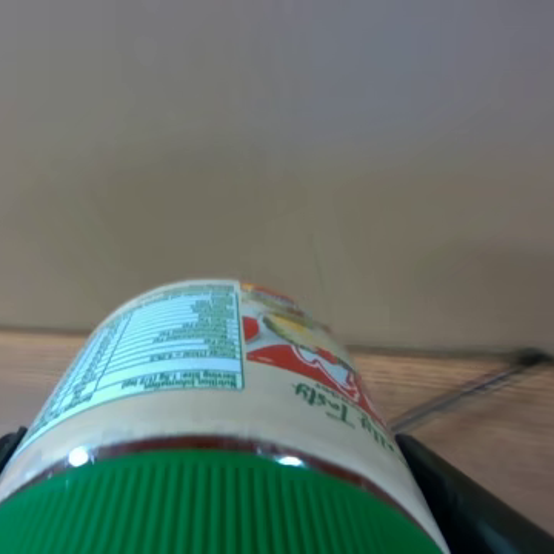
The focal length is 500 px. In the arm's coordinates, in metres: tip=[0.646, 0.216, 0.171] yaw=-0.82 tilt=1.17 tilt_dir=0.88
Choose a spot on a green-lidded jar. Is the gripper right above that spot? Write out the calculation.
Green-lidded jar: pixel (208, 445)
Where the gripper would land: (207, 459)
Gap right in the picture ≈ 0.010 m
Gap up in the picture ≈ -0.012 m (measured in the arm's xy plane; from this camera angle, the point appears above the landing spot)
Picture right, in the arm's axes = (cos(yaw), sin(yaw)) = (cos(-0.82), sin(-0.82)) = (0.682, -0.731)
Picture up, in the arm's axes = (-sin(yaw), cos(yaw)) = (0.731, 0.682)
Move = gap right × picture right + gap up × picture up = 0.010 × (0.682, -0.731) + (-0.012) × (0.731, 0.682) = (-0.002, -0.015) m
Goal = tip + move = (0.646, 0.216) + (-0.002, -0.015) = (0.644, 0.201) m
Length of the move = √((-0.002)² + (-0.015)²) = 0.015 m
Lined up (within 0.02 m)? 0.015 < 0.02, so yes
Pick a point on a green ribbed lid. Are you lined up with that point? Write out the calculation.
Green ribbed lid: pixel (168, 500)
Where the gripper would land: (207, 459)
Gap right in the picture ≈ 0.007 m (measured in the arm's xy plane; from this camera angle, the point appears left of the landing spot)
Gap up in the picture ≈ -0.019 m
Picture right, in the arm's axes = (cos(yaw), sin(yaw)) = (cos(-0.82), sin(-0.82)) = (0.682, -0.731)
Picture up, in the arm's axes = (-sin(yaw), cos(yaw)) = (0.731, 0.682)
Move = gap right × picture right + gap up × picture up = 0.007 × (0.682, -0.731) + (-0.019) × (0.731, 0.682) = (-0.009, -0.018) m
Goal = tip + move = (0.646, 0.216) + (-0.009, -0.018) = (0.637, 0.198) m
Length of the move = √((-0.009)² + (-0.018)²) = 0.02012 m
Lined up (within 0.02 m)? 0.02012 ≥ 0.02, so no
